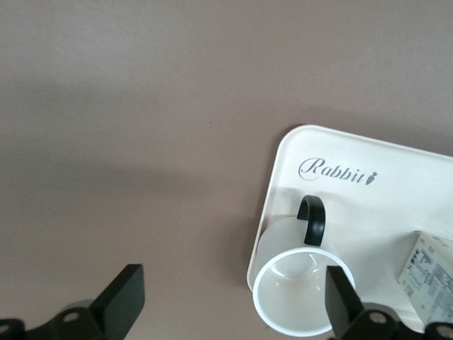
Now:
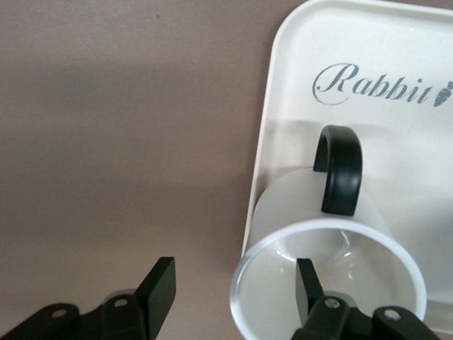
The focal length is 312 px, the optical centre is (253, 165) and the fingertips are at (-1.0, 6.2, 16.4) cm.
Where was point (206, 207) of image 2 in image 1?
[226, 238]
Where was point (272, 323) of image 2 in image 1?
[275, 314]
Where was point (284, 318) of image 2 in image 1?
[281, 311]
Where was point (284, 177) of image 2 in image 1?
[279, 221]
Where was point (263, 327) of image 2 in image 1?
[273, 316]
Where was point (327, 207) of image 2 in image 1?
[307, 241]
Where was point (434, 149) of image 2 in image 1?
[366, 208]
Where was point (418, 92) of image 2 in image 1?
[357, 176]
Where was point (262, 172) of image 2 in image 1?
[265, 217]
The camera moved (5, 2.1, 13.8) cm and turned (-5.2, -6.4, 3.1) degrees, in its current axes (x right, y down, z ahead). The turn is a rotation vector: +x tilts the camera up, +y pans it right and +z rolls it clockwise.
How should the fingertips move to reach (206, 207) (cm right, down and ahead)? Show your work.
Same point in image 1: (226, 238)
Lens distortion: small
With the camera's turn undone = (226, 238) rotated by (5.2, 6.4, -3.1) degrees = (264, 209)
Parallax in x = 264 − 206 = 58 px
Pixels from centre = 264 − 253 = 11 px
Depth = (focal length × move right − pixels from centre × move ahead) / parallax = (312 × 5 − 11 × 13.8) / 58 = (1560 − 151.8) / 58 = 1408.2 / 58 = 24.3 cm
Right of the camera = (x − centre x) × depth / focal length = (206 − 253) × 24.3 / 312 = -3.7 cm
Down from the camera = (y − centre y) × depth / focal length = (207 − 165) × 24.3 / 312 = 3.3 cm
Offset = (right, down, depth) − fingertips = (-3.7, 3.3, 24.3) − (-1.0, 6.2, 16.4) = (-2.7, -2.9, 7.9) cm
Between the fingers? no
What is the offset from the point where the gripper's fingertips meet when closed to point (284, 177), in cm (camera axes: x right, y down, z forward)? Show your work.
Same point in image 1: (279, 221)
Lens distortion: small
With the camera's turn undone = (279, 221) rotated by (5.2, 6.4, -3.1) degrees = (316, 190)
Parallax in x = 316 − 284 = 32 px
Pixels from centre = 316 − 253 = 63 px
Depth = (focal length × move right − pixels from centre × move ahead) / parallax = (312 × 5 − 63 × 13.8) / 32 = (1560 − 869.4) / 32 = 690.6 / 32 = 21.6 cm
Right of the camera = (x − centre x) × depth / focal length = (284 − 253) × 21.6 / 312 = 2.1 cm
Down from the camera = (y − centre y) × depth / focal length = (177 − 165) × 21.6 / 312 = 0.8 cm
Offset = (right, down, depth) − fingertips = (2.1, 0.8, 21.6) − (-1.0, 6.2, 16.4) = (3.1, -5.4, 5.2) cm
Between the fingers? no
